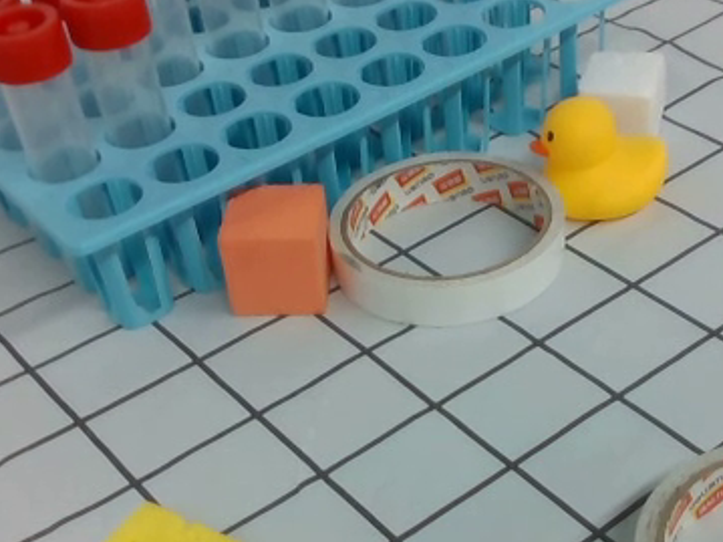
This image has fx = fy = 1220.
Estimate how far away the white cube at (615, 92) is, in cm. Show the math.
True span ≈ 3.4 cm
Edge pixels: (581, 92), (663, 92)
Span in pixels = 663 - 581 = 82 px
Depth = focal length × true span / span in pixels = 1220 × 3.4 / 82 = 50.6 cm
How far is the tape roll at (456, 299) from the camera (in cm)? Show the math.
True span ≈ 8.7 cm
Edge pixels: (331, 239), (562, 239)
Span in pixels = 562 - 331 = 231 px
Depth = focal length × true span / span in pixels = 1220 × 8.7 / 231 = 45.9 cm
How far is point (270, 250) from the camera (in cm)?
44.3
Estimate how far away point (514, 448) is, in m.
0.40
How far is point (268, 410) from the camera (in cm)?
42.5
